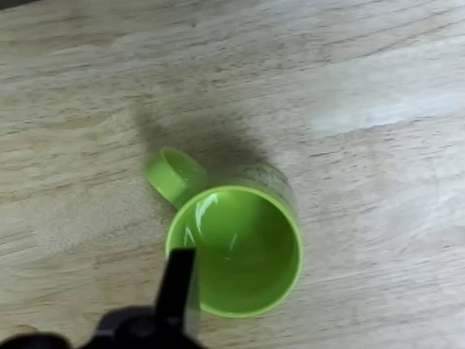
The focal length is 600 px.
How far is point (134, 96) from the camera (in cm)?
44.1
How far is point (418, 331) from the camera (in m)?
0.475
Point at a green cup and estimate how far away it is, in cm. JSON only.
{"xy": [234, 222], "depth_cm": 45.8}
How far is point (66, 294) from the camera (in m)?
0.484
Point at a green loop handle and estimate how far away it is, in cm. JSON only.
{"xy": [176, 175], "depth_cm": 37.5}
